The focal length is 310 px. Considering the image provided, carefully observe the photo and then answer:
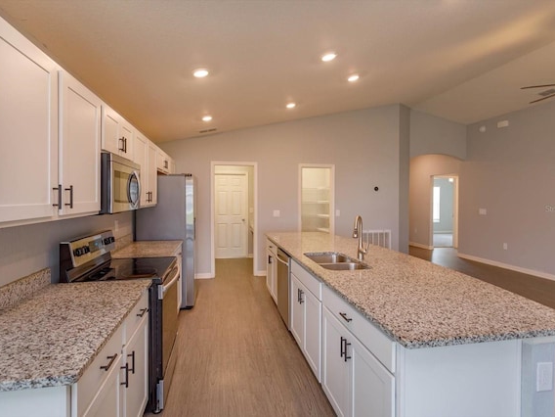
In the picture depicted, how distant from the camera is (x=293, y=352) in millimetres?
2895

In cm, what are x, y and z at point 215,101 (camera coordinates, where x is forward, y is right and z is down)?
(367, -73, -126)

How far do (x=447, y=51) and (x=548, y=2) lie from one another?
91 centimetres

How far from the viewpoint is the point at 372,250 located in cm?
317

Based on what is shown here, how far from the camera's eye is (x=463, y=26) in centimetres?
303

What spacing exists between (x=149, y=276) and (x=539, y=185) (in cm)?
687

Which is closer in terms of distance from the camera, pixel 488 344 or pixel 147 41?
pixel 488 344

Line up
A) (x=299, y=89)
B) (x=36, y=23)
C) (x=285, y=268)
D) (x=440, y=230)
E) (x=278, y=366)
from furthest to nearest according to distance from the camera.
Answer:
(x=440, y=230) > (x=299, y=89) > (x=285, y=268) > (x=278, y=366) > (x=36, y=23)

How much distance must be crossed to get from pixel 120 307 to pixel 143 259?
3.90 ft

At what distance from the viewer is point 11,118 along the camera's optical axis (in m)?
1.12

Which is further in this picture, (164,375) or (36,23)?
(164,375)

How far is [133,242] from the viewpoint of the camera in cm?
372

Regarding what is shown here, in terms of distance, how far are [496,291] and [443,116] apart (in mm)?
6351

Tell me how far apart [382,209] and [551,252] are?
9.55 feet

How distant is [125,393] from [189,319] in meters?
2.23

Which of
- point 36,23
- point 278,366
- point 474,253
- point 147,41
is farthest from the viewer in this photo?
point 474,253

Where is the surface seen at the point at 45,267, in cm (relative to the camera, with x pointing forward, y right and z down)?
(187, -142, 36)

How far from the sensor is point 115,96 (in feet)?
9.49

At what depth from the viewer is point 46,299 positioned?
162 centimetres

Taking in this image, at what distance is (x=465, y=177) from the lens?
7499 millimetres

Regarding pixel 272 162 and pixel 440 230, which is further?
pixel 440 230

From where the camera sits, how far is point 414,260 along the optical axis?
264 centimetres

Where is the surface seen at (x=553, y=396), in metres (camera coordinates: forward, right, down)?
(1.38, 1.19, 0.81)
